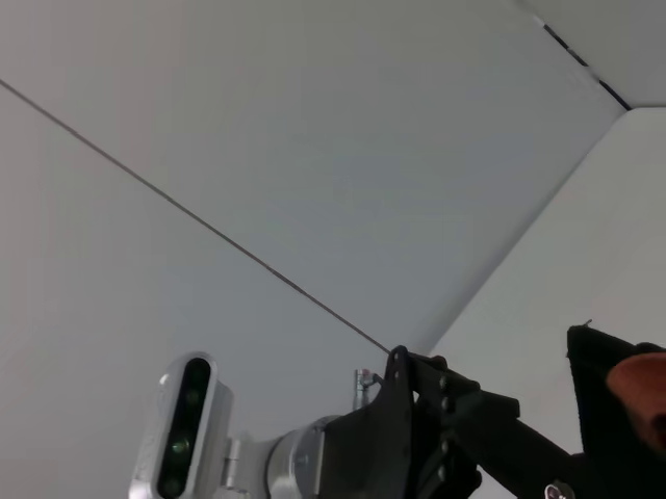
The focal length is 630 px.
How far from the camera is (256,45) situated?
0.661 m

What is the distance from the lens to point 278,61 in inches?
26.34

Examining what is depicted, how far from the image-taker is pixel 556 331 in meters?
0.603

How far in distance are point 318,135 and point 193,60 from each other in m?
0.151

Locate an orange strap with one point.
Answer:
(640, 390)

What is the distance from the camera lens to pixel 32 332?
2.225 ft

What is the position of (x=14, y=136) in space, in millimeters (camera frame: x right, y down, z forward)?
(-325, -114, 634)

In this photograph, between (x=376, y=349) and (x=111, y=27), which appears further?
(x=376, y=349)

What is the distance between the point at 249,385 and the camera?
74.2cm

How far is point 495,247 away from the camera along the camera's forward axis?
76.8 cm

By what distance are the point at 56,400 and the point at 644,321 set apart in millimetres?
597

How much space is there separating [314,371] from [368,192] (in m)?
0.224

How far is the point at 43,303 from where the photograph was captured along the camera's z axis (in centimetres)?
67.4

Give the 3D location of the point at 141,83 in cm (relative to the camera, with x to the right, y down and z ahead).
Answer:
(-20.3, -17.1, 64.7)

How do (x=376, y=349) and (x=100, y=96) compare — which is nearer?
(x=100, y=96)

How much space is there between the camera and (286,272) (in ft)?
2.370

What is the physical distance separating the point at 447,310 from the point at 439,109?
0.791 feet
